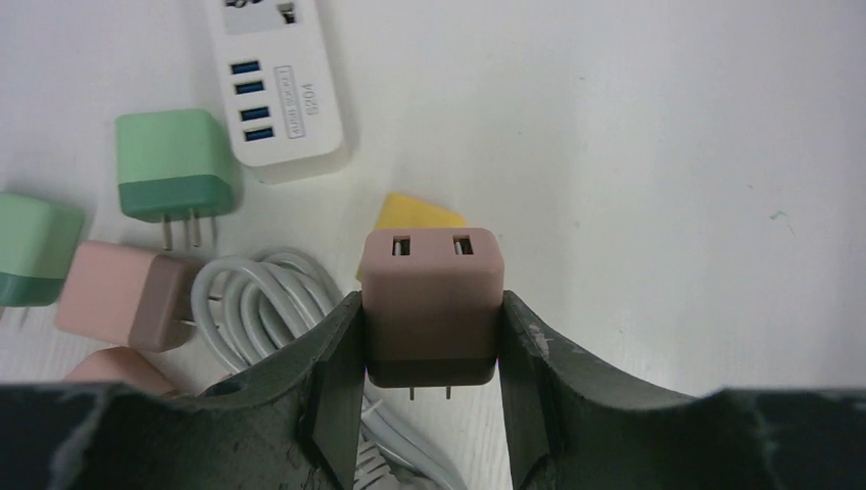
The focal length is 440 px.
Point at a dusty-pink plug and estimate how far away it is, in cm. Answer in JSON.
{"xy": [433, 296], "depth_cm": 12.0}
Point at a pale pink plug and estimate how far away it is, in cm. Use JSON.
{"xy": [117, 296], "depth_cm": 18.4}
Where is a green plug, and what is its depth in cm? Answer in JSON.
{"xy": [173, 168], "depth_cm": 19.1}
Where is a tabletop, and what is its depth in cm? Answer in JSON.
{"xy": [664, 153], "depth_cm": 25.2}
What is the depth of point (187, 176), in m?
0.192
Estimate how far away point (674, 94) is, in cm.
25.7
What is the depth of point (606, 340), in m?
0.238
